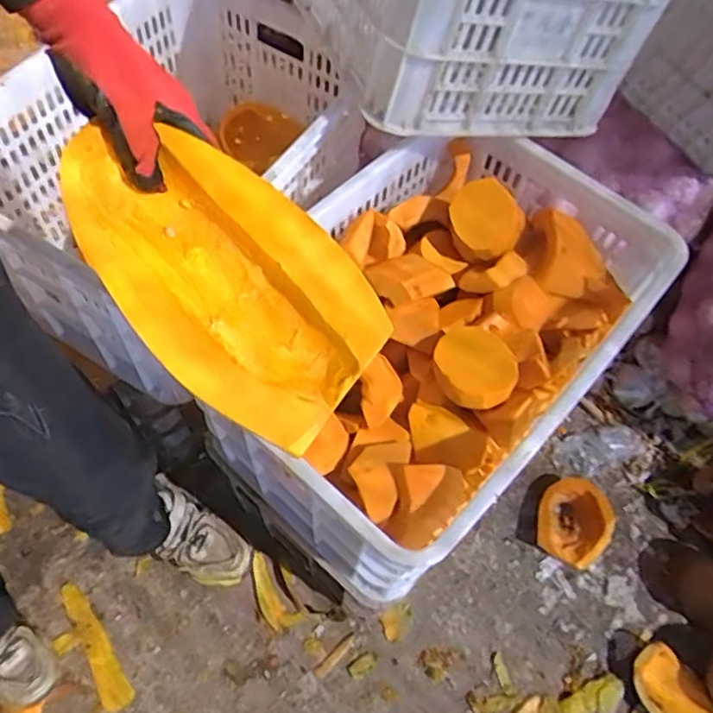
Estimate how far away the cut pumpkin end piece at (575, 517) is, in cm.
105.3
